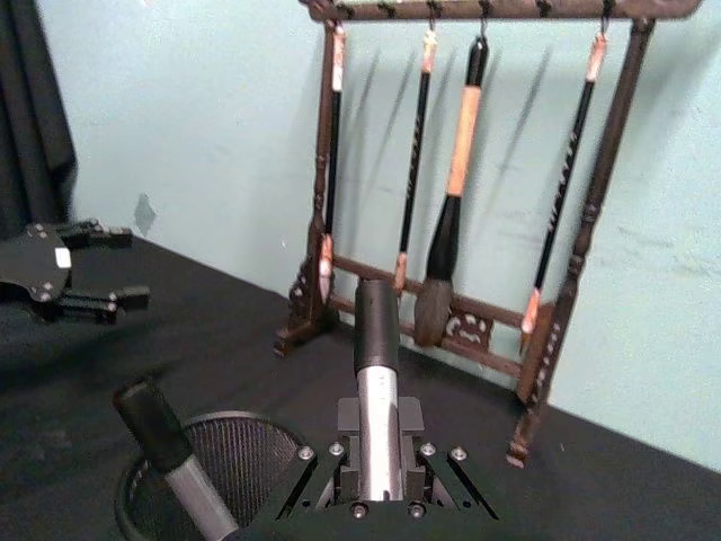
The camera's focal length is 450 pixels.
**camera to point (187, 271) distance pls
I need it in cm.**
66.6 cm

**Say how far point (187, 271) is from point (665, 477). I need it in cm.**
61.4 cm

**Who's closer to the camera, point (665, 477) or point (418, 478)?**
point (418, 478)

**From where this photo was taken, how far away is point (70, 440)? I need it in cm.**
34.0 cm

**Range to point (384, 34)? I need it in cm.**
43.3 cm

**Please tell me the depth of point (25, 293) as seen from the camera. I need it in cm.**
30.9 cm

